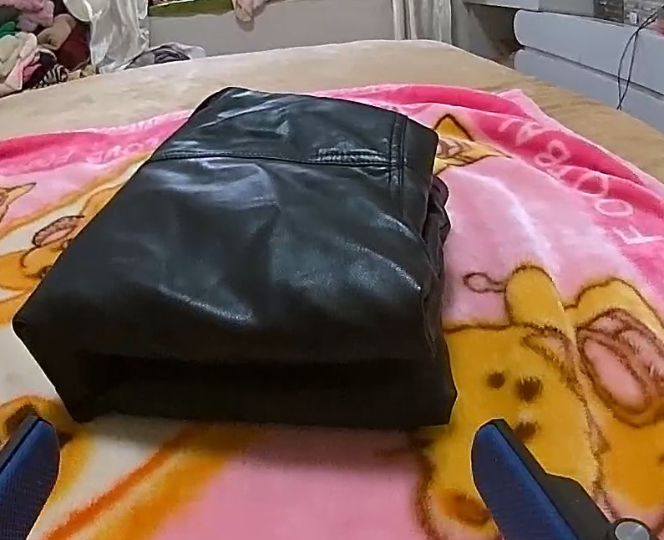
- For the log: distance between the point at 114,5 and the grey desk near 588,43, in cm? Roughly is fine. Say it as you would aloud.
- Two hundred thirty-three centimetres.
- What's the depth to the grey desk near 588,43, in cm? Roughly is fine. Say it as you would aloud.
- One hundred sixty-three centimetres.
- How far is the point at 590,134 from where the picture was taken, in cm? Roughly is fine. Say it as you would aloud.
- Sixty-three centimetres.
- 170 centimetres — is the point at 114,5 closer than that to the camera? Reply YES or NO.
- NO.
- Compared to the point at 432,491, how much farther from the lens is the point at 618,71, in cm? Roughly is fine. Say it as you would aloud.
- One hundred twenty-seven centimetres.
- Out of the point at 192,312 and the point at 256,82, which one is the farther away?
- The point at 256,82.
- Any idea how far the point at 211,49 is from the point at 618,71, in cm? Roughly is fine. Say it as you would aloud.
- Two hundred eighteen centimetres.
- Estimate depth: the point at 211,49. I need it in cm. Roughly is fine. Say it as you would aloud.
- Two hundred seventy-three centimetres.
